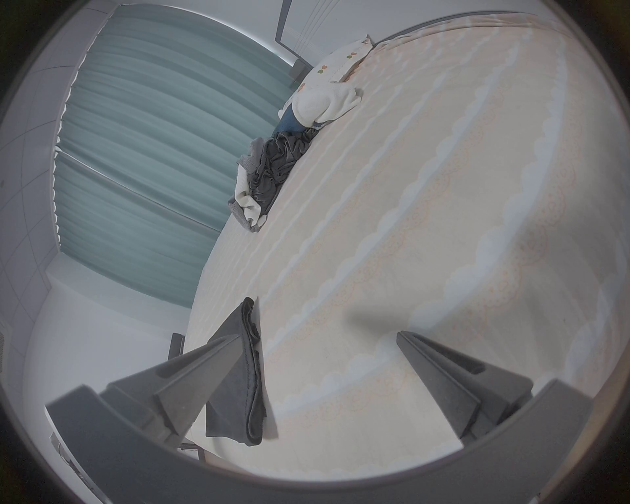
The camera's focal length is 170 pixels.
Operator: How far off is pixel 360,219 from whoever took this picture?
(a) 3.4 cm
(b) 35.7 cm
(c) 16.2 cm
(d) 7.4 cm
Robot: (c)
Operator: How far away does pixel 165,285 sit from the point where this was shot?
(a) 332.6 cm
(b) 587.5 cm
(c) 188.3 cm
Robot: (c)
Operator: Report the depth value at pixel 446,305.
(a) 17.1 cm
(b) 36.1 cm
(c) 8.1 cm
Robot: (c)
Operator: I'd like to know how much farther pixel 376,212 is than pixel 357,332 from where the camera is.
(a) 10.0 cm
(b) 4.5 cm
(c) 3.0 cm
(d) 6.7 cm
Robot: (c)
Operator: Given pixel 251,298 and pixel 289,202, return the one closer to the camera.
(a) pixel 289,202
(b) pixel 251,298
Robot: (b)
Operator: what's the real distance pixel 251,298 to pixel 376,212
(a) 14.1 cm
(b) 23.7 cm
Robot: (b)
